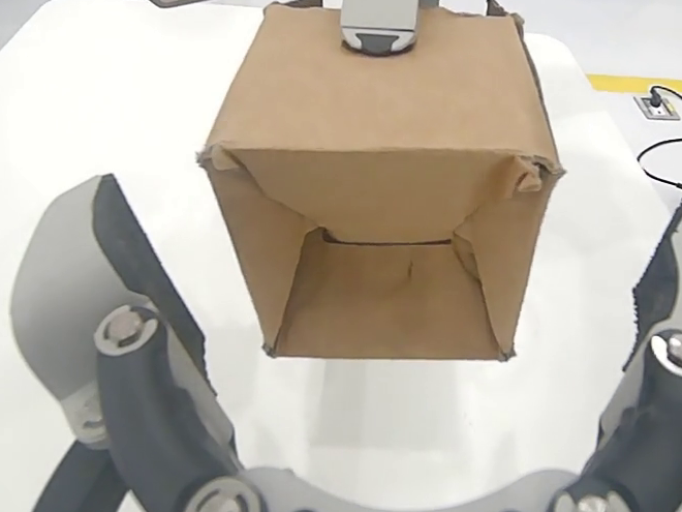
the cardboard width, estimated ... 0.077 m
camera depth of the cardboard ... 0.119 m
